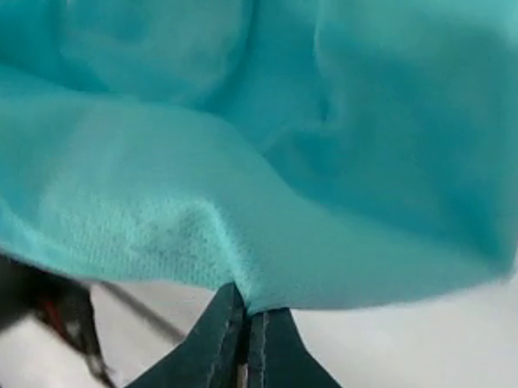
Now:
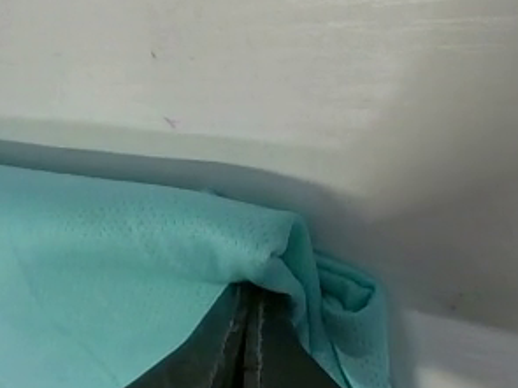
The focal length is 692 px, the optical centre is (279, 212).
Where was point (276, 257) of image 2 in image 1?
moved
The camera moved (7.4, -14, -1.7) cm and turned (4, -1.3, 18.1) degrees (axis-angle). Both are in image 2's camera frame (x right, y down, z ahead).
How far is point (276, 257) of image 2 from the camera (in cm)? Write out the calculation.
Match in image 1: it moved, so can't triangulate
Estimated depth ~ 12.9 cm
